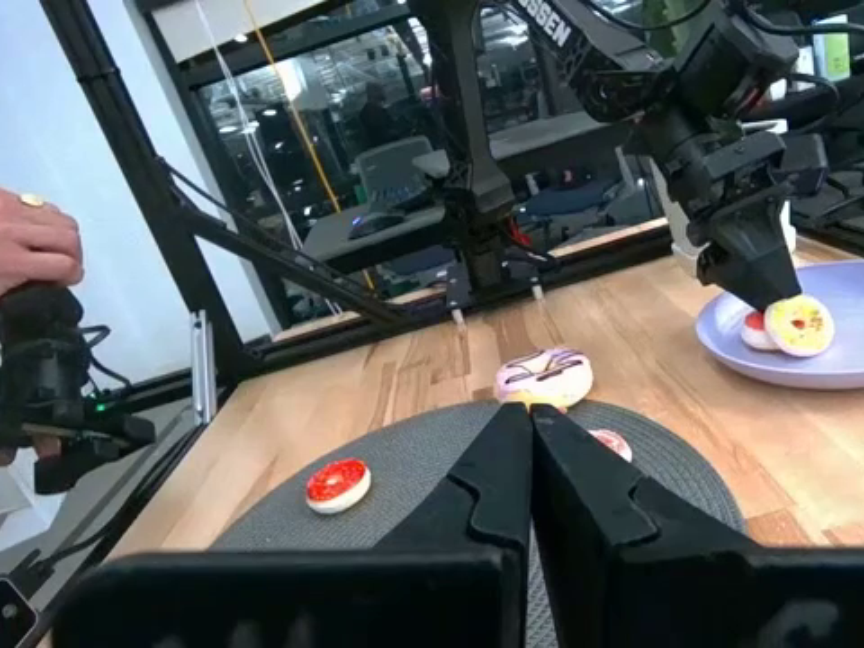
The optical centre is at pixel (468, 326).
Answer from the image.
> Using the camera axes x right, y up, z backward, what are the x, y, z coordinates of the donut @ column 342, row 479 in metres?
(-0.100, -0.113, -0.433)
